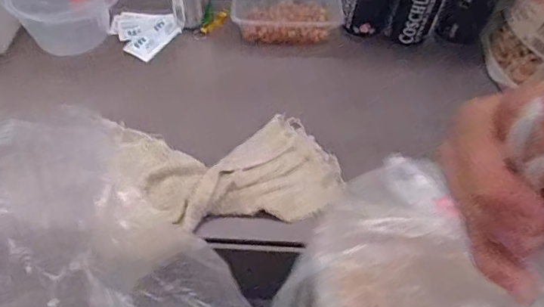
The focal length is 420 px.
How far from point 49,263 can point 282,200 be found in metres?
0.265

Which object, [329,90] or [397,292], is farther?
[329,90]

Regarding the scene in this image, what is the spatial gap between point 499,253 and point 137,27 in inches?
24.57

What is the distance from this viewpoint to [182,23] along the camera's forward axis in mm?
672

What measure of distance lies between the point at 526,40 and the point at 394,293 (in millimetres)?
523

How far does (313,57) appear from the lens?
69.6 centimetres

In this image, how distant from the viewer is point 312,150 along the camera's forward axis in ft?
1.783

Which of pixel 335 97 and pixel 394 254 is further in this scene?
pixel 335 97

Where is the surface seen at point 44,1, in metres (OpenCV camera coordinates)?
(-0.329, -0.219, 0.573)

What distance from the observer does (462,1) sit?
0.644 metres

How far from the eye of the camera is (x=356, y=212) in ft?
0.850

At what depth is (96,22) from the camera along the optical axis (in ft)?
2.033

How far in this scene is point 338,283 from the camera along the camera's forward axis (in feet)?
0.735

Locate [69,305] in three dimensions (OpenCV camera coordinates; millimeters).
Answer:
(-145, 108, 293)

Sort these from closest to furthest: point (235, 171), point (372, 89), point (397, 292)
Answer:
1. point (397, 292)
2. point (235, 171)
3. point (372, 89)

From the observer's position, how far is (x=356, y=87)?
72.4cm

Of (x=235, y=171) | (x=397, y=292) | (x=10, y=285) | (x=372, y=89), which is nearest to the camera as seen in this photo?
(x=397, y=292)

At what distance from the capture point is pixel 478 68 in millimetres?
677

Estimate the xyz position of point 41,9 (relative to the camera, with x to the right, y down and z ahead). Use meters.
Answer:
(-0.329, -0.206, 0.567)

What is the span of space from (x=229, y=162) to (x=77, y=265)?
230mm

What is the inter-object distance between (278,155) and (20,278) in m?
0.321

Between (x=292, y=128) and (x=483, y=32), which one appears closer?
(x=292, y=128)

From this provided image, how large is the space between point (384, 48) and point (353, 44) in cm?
4.6
